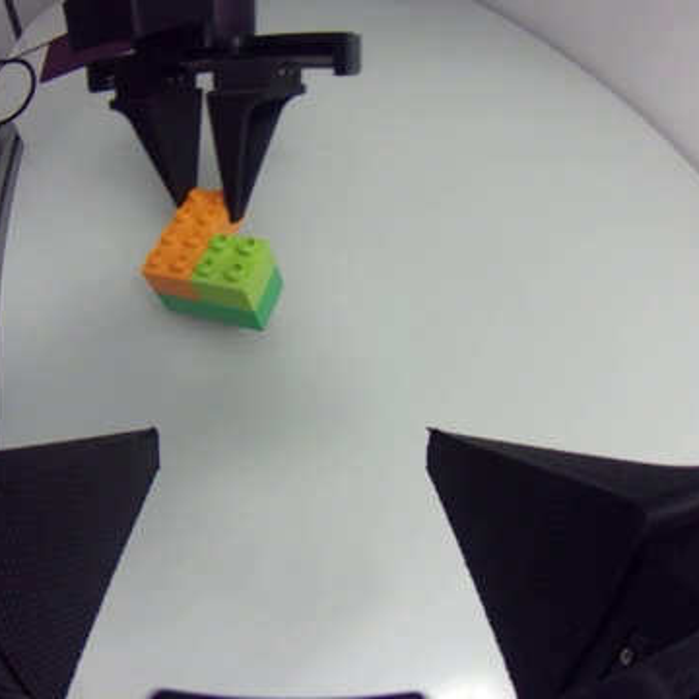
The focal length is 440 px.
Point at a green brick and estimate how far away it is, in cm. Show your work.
Position in the image: (232, 272)
Opposite edges: (196, 262), (270, 278)
Size in pixels = sqrt((270 - 196)**2 + (278 - 262)**2) = 76 px
Real size ~ 3.8 cm
Distance from the camera = focal length * real size / size in pixels = 440 * 3.8 / 76 = 22.0 cm
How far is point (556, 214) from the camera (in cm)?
34.9
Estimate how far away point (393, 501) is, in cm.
23.0
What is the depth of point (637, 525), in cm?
4.0
